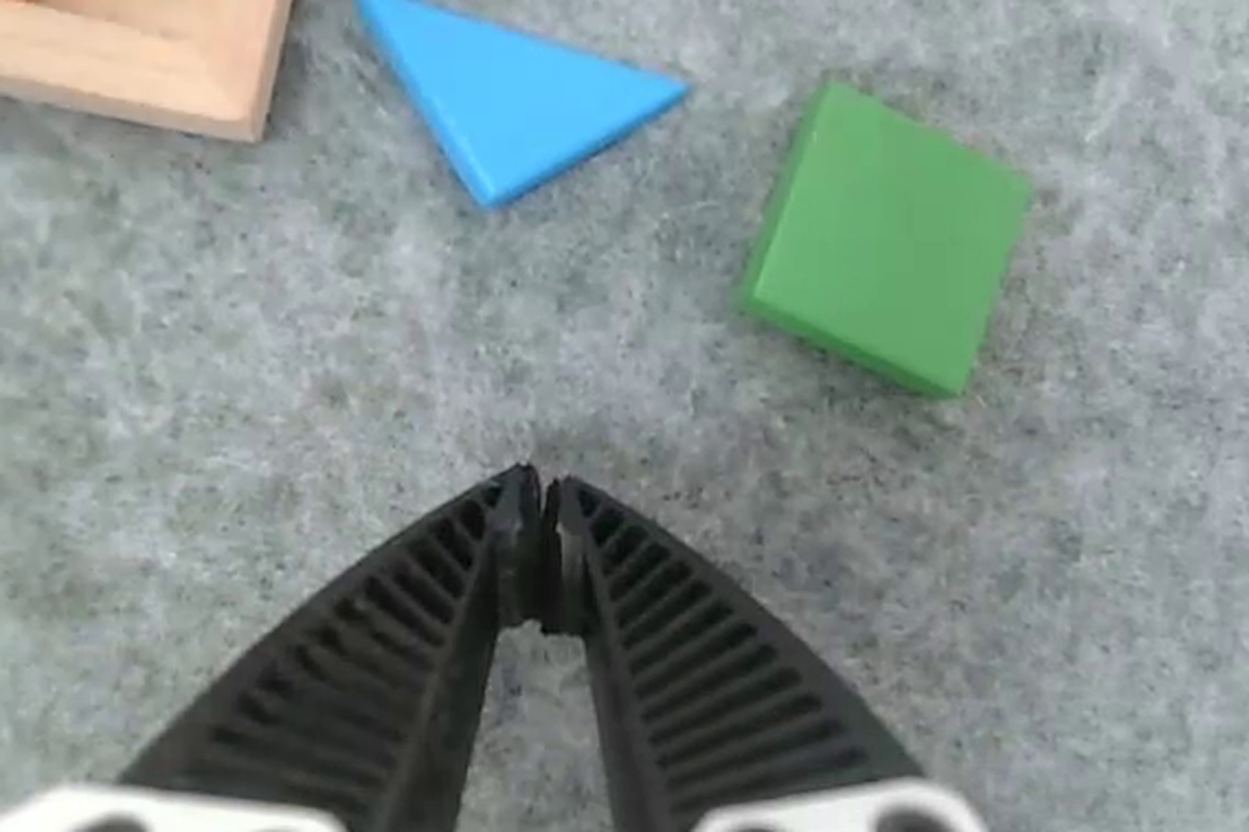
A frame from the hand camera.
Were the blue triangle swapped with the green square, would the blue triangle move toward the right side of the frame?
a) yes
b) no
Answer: a) yes
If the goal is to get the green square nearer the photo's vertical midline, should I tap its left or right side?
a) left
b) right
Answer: b) right
